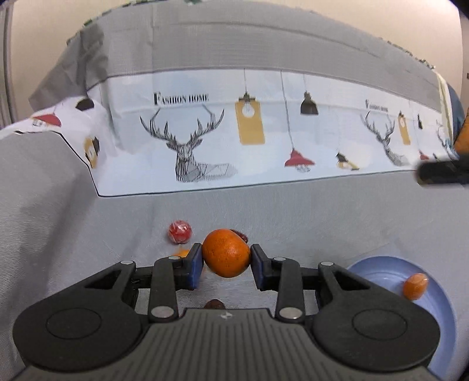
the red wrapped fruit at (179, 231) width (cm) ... 3
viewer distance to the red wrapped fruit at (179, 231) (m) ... 0.27
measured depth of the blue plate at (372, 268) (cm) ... 22
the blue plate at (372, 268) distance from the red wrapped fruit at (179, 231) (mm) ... 255
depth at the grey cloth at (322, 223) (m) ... 0.32
